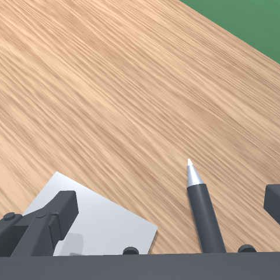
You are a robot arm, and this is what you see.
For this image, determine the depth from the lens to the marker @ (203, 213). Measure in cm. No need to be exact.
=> 15 cm from the camera.
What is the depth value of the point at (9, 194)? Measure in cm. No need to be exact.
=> The point at (9, 194) sits about 15 cm away.
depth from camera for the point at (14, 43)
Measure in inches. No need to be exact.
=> 9 in.
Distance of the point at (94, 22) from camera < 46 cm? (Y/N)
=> Y.
